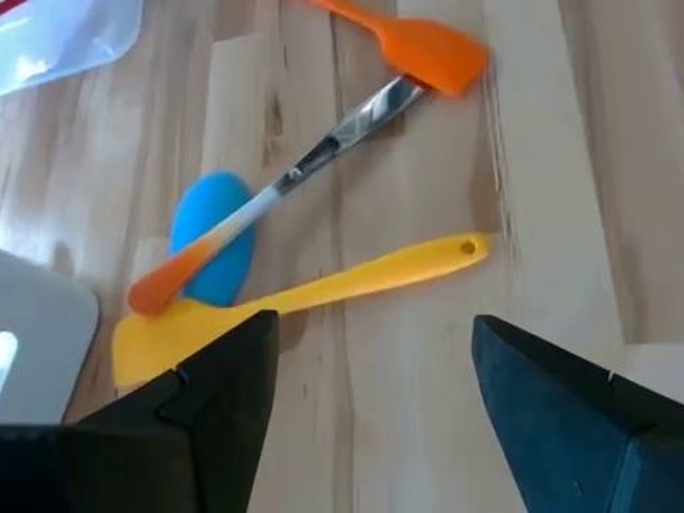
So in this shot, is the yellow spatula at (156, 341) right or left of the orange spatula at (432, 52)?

Left

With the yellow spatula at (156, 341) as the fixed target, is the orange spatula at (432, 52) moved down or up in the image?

Down

